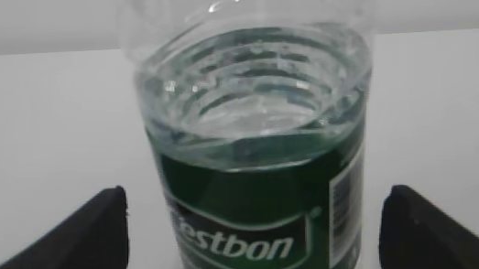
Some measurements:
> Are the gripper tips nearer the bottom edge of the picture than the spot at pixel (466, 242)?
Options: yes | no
no
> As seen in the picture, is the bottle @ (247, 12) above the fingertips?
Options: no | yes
yes
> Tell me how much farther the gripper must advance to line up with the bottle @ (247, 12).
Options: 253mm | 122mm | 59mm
253mm
